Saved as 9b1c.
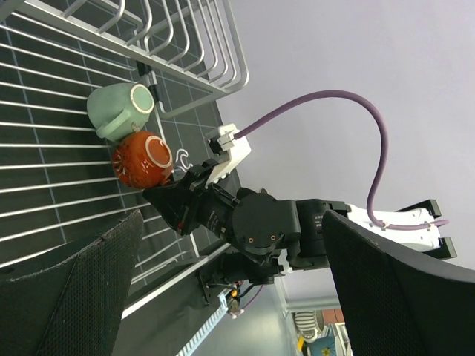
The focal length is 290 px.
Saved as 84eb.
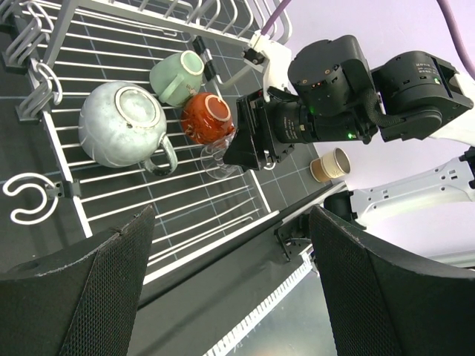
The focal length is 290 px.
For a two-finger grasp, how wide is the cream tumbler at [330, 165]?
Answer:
6.8 cm
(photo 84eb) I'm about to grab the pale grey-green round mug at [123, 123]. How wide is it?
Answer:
9.7 cm
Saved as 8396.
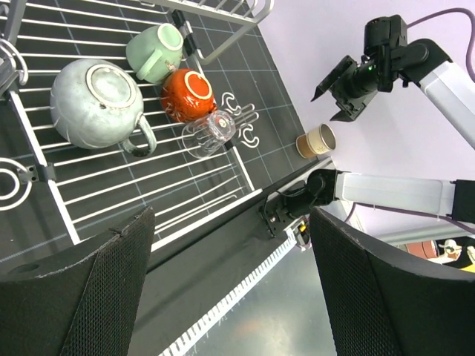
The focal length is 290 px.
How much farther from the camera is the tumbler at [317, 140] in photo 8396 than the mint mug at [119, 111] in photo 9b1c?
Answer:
36.0 cm
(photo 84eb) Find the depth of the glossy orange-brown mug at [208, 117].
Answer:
44.7 cm
